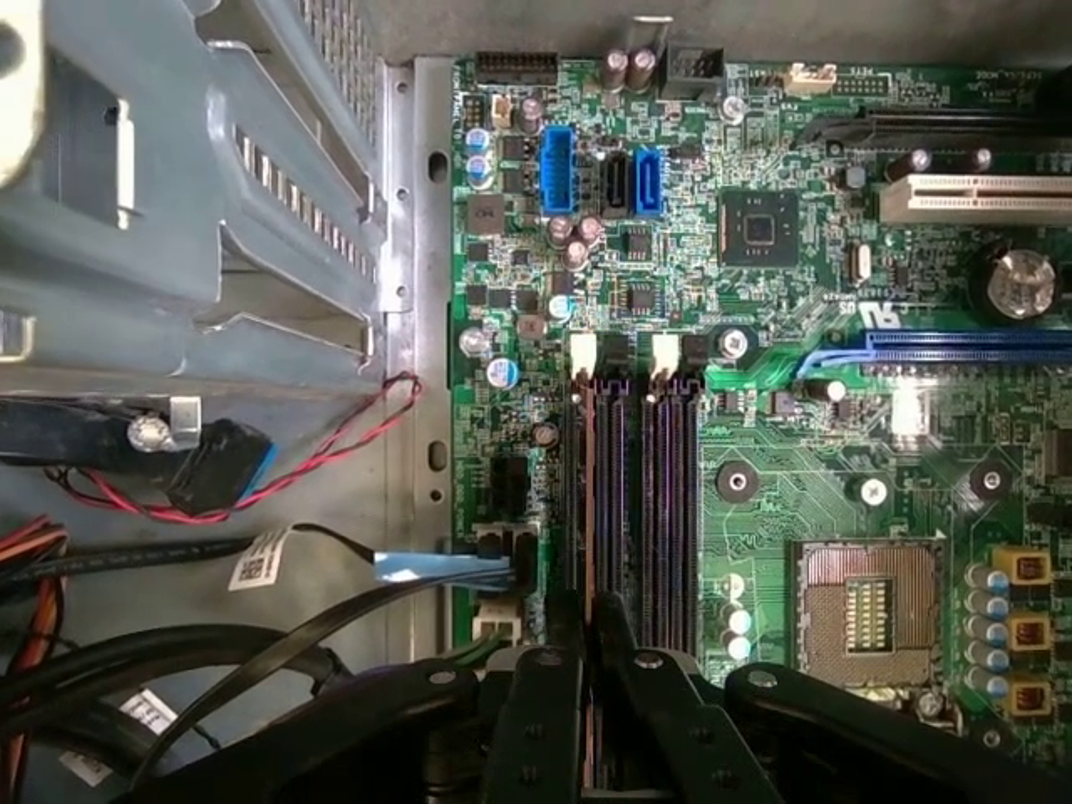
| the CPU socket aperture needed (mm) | 42 |
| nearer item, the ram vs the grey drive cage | grey drive cage |
